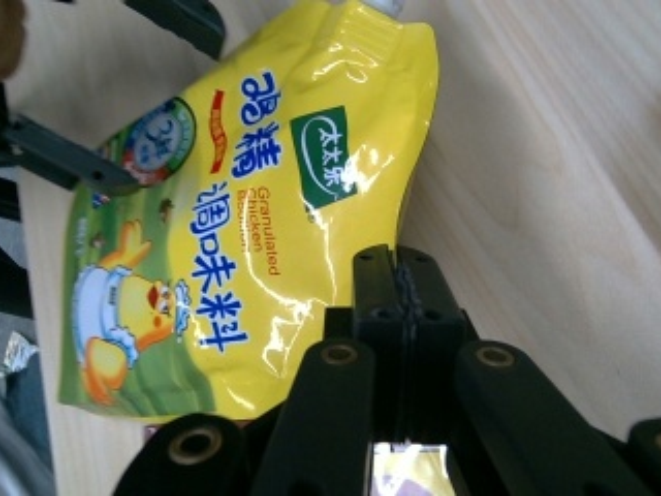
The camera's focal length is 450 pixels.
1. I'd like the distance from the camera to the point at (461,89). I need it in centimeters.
15.7 centimeters.
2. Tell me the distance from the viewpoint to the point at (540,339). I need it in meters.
0.130 meters.
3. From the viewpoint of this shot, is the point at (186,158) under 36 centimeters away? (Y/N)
Y.
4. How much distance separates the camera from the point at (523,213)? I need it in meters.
0.139 meters.
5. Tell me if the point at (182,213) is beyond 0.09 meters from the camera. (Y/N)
Y.
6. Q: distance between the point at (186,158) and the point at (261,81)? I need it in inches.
1.7 inches.
